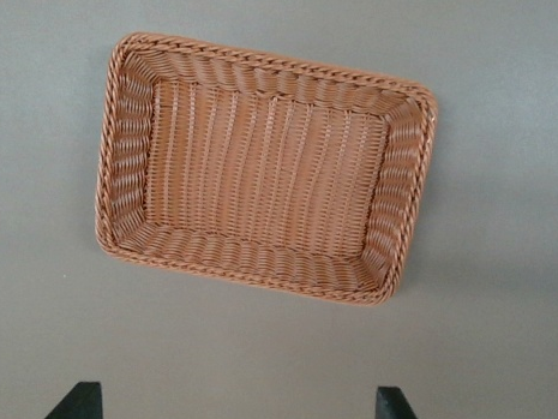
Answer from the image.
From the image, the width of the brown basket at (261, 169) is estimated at 24 cm.
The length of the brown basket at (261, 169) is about 34 cm.
